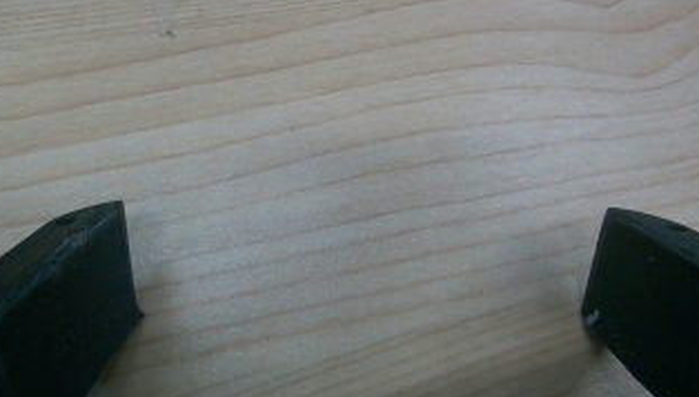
How far does the camera sit from the point at column 453, row 54? Use cm. Answer in JSON.
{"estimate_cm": 13.1}
What depth would a depth sensor at the camera report for the point at column 192, row 375? Use cm. Answer in JSON.
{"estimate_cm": 9.1}
Farther one, the point at column 372, row 337 or the point at column 613, row 175? Answer in JSON.
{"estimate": "point at column 613, row 175"}
